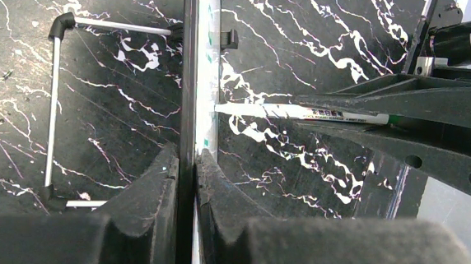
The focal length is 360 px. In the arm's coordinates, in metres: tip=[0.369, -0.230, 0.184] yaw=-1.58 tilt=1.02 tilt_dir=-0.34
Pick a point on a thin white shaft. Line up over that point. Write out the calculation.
Thin white shaft: pixel (88, 21)
Where the gripper would land: (94, 142)
Offset right in the picture ≈ -0.007 m
Offset up in the picture ≈ 0.103 m
Picture right, in the arm's axes = (cos(yaw), sin(yaw)) = (cos(-1.58), sin(-1.58)) = (-0.009, -1.000)
Picture up, in the arm's axes = (-sin(yaw), cos(yaw)) = (1.000, -0.009)
Move = offset right × picture right + offset up × picture up = -0.007 × (-0.009, -1.000) + 0.103 × (1.000, -0.009) = (0.103, 0.006) m
Goal = tip + move = (0.369, -0.230) + (0.103, 0.006) = (0.472, -0.224) m
Length of the move = √(0.103² + 0.006²) = 0.103 m
Lined up before the move (within 0.02 m)? 0.103 ≥ 0.02, so no
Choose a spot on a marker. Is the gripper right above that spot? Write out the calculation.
Marker: pixel (277, 111)
Where the gripper would land: (94, 142)
Offset right in the picture ≈ 0.104 m
Offset up in the picture ≈ 0.024 m
Picture right, in the arm's axes = (cos(yaw), sin(yaw)) = (cos(-1.58), sin(-1.58)) = (-0.009, -1.000)
Picture up, in the arm's axes = (-sin(yaw), cos(yaw)) = (1.000, -0.009)
Move = offset right × picture right + offset up × picture up = 0.104 × (-0.009, -1.000) + 0.024 × (1.000, -0.009) = (0.023, -0.104) m
Goal = tip + move = (0.369, -0.230) + (0.023, -0.104) = (0.392, -0.334) m
Length of the move = √(0.023² + (-0.104)²) = 0.107 m
Lined up (within 0.02 m)? 0.107 ≥ 0.02, so no
